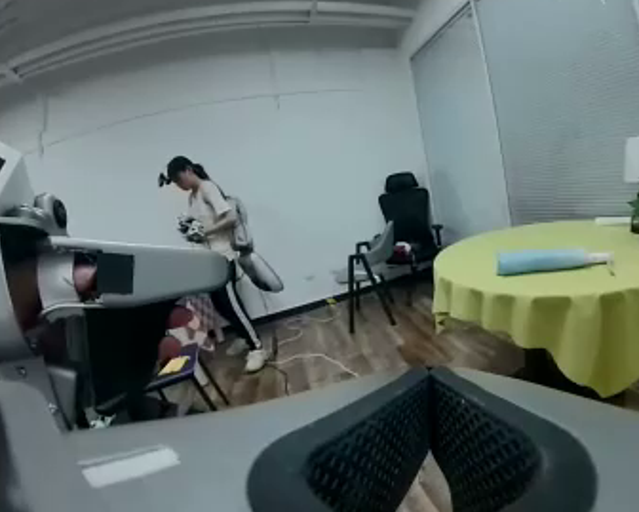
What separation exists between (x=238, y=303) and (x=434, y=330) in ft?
4.96

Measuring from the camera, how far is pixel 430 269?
2996mm

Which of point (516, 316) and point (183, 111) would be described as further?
point (183, 111)

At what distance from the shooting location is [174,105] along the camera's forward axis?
260.7 cm

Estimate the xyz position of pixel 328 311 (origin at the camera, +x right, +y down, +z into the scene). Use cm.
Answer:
(7.0, 52.5, 282.8)

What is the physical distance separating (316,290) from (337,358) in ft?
3.53

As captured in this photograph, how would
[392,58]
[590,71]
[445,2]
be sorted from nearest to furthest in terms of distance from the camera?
[590,71]
[445,2]
[392,58]

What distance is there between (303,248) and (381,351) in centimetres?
136.0

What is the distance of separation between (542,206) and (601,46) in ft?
3.21

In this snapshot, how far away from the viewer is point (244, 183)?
2.77 m

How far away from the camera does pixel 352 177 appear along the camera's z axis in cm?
281.4

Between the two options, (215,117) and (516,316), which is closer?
(516,316)

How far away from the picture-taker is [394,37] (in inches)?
101.70

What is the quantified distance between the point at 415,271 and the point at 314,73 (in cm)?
228.6

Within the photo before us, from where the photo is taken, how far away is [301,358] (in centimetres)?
210.0

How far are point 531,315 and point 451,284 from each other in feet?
0.90

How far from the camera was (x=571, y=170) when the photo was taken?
107.0 cm

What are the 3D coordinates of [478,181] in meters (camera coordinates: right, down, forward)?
(1.186, -0.566, 1.909)

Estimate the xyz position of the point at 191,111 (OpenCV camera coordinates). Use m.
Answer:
(-1.290, -1.291, 2.627)

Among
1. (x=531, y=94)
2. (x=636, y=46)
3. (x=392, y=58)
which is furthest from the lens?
(x=392, y=58)

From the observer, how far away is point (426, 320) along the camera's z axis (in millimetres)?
2062

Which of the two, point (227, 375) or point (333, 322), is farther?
point (333, 322)

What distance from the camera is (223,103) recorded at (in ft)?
8.62
